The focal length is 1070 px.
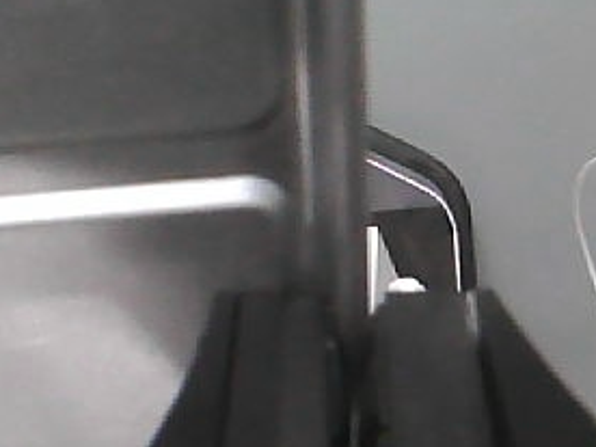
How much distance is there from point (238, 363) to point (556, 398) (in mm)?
30

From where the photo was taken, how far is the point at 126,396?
15.3 cm

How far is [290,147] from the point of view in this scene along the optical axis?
0.442 ft

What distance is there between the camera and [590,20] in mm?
938

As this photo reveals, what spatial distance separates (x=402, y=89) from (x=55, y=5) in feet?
3.124

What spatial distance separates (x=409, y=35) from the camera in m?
0.995

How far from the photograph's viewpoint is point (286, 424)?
99 millimetres

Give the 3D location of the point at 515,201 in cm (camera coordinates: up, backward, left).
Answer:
(2.0, -101.9, -20.7)

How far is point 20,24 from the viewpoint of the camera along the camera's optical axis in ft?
0.416

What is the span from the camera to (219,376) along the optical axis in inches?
4.21

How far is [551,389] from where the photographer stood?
101 mm

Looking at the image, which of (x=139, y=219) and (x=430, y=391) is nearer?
(x=430, y=391)

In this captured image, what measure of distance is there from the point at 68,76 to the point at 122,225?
0.85 inches

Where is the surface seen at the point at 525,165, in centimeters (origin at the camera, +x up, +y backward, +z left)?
(5.4, -99.7, -21.3)

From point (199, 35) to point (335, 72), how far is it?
0.058 ft

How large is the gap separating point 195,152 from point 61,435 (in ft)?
0.156

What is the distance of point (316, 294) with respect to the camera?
0.125 m

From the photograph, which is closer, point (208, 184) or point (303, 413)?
point (303, 413)

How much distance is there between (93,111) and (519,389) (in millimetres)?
63

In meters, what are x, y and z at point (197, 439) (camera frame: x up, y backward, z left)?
(-0.019, -0.098, 0.009)
